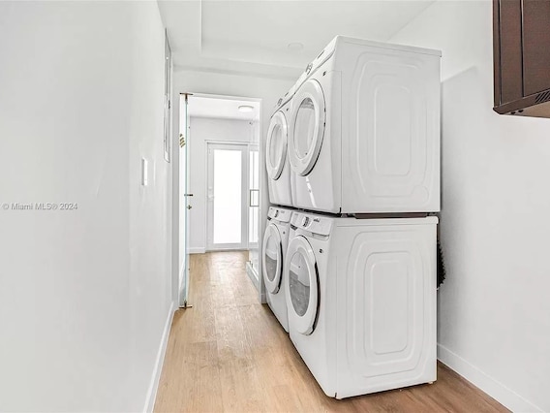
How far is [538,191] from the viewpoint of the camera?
4.91 feet

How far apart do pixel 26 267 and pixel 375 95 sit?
167 centimetres

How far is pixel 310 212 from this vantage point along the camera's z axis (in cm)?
208

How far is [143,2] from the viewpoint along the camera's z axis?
4.55 feet

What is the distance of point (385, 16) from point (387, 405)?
254cm

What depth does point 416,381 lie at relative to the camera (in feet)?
5.89

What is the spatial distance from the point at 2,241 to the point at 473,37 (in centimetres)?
230

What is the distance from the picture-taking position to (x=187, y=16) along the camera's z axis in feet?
6.68

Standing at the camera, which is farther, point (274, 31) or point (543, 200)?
point (274, 31)

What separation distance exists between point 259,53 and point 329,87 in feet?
5.15

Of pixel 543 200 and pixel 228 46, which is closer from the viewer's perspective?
pixel 543 200

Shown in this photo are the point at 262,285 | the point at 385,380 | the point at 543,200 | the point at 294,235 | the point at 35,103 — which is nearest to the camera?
the point at 35,103

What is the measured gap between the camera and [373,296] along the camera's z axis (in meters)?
1.71

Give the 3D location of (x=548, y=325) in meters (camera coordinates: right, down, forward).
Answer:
(1.24, 0.54, 1.45)

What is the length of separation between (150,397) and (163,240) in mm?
1060

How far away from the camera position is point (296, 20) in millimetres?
2388

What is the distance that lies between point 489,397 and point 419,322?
0.49 meters

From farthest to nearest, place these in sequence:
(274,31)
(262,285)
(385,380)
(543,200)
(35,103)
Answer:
(262,285)
(274,31)
(385,380)
(543,200)
(35,103)

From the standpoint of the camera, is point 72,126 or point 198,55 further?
point 198,55

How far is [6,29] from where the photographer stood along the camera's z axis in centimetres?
57

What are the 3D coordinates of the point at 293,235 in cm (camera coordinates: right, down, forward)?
(13, 20, 215)

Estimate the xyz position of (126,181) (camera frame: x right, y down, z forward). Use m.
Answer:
(-0.52, -0.09, 1.08)

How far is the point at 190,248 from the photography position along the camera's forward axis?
551 cm
